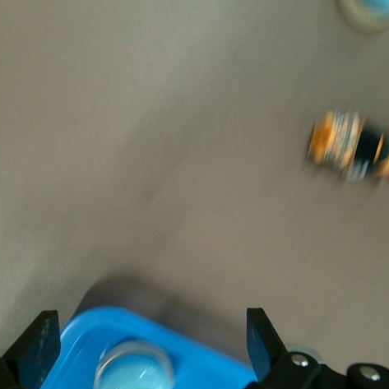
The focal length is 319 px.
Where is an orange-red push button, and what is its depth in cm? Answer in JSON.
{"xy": [366, 149], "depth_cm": 24.0}
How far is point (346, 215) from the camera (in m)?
0.28
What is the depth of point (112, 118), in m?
0.24
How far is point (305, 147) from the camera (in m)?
0.27
